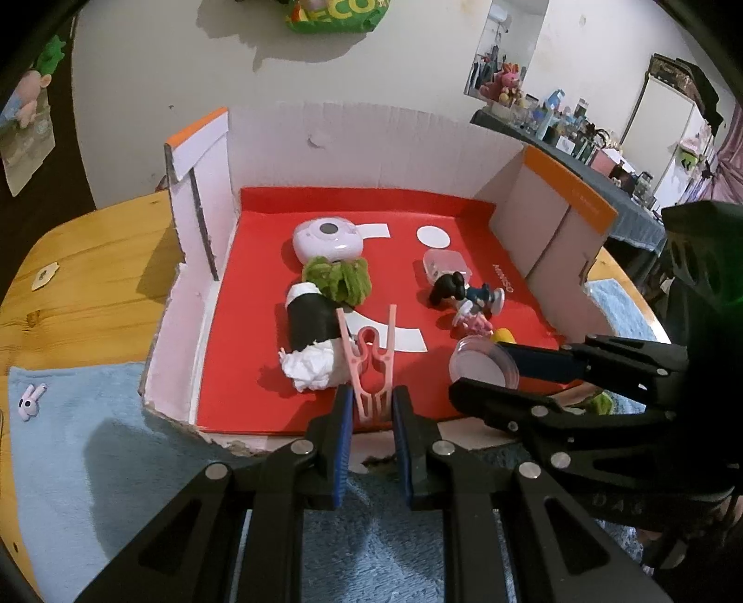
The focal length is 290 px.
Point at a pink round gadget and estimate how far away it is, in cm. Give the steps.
Position in the image: (336, 239)
Edge pixels: (293, 243), (361, 236)
Size in pixels = √((361 − 293)² + (243 − 236)²) = 68 px
Physical size ≈ 4.9 cm
Distance = focal length × physical size ÷ size in pixels = 290 × 4.9 ÷ 68 = 20.9 cm
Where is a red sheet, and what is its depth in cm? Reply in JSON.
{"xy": [246, 392], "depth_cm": 13.8}
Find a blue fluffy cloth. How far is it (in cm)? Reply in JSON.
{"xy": [365, 549], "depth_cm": 10.3}
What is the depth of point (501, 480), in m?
0.065
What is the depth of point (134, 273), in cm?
18.2
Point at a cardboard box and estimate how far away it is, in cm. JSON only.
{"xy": [550, 222], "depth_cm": 20.4}
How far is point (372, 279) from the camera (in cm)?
20.7
